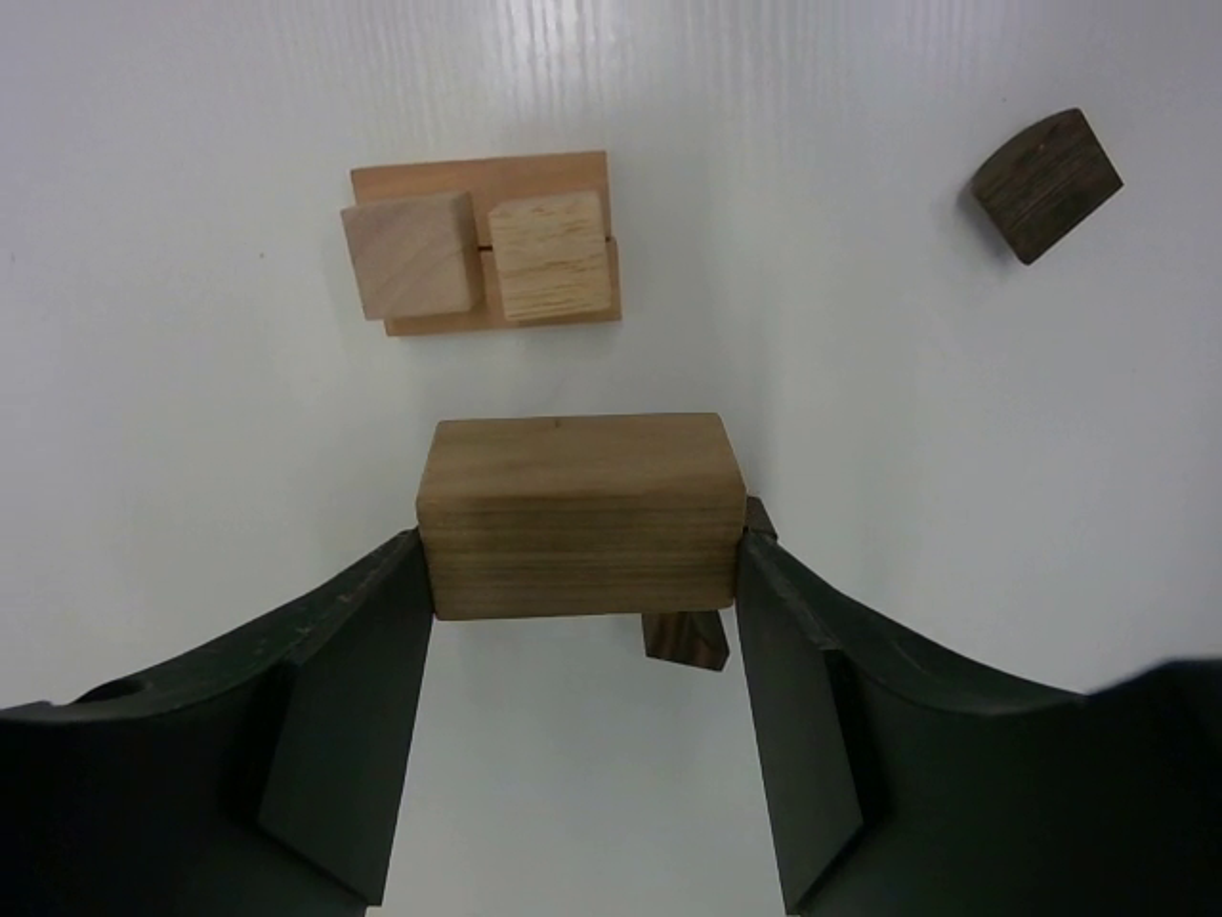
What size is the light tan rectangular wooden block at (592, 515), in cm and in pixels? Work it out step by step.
Physical span ≈ 6.0 cm
Edge pixels: (419, 521), (743, 510)
Span in pixels = √((743 - 419)² + (521 - 510)²) = 324 px
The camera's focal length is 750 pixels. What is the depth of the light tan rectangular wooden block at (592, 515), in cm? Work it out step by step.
Distance = focal length × physical span / span in pixels = 750 × 6.0 / 324 = 13.9 cm
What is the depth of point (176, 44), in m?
0.212
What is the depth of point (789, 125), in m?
0.226
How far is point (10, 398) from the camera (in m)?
0.251
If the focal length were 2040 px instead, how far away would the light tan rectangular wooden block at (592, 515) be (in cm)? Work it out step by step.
Distance = focal length × physical span / span in pixels = 2040 × 6.0 / 324 = 37.8 cm
